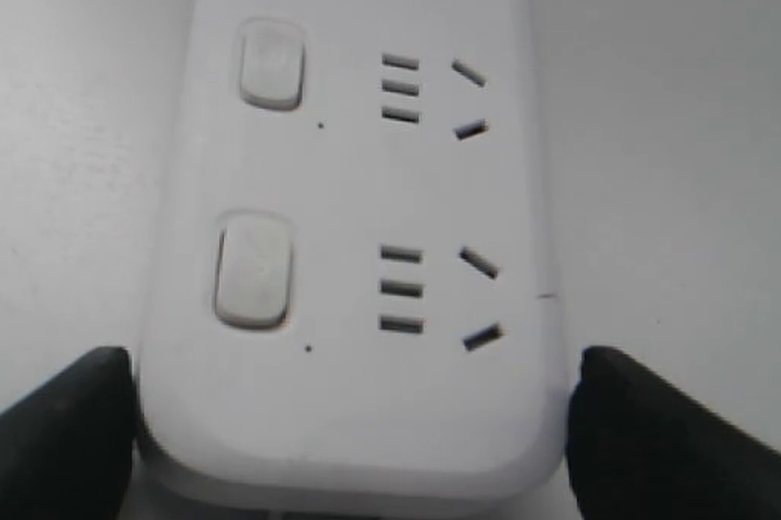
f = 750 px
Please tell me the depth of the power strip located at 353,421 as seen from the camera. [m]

0.115 meters.

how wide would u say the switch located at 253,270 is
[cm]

1.1 centimeters.

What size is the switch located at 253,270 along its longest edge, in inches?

0.8 inches.

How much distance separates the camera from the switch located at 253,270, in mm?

123 millimeters.

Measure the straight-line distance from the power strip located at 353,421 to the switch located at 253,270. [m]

0.029 meters.

